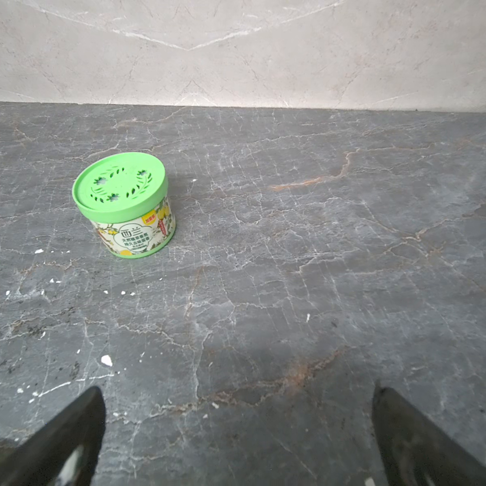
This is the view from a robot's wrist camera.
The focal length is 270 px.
Tell me the sideways offset of the cross-marked lid at column 119, row 188 relative to the end effector.
Answer:
Left by 3.8 in.
How much should the hand move up or down, in its own frame, to line up with the cross-marked lid at column 119, row 188?
Answer:
Up by 1.2 in.
How far forward, along the gripper's axis, is the cross-marked lid at column 119, row 188 from the tips of the jaws?
Answer:
About 5.4 in.
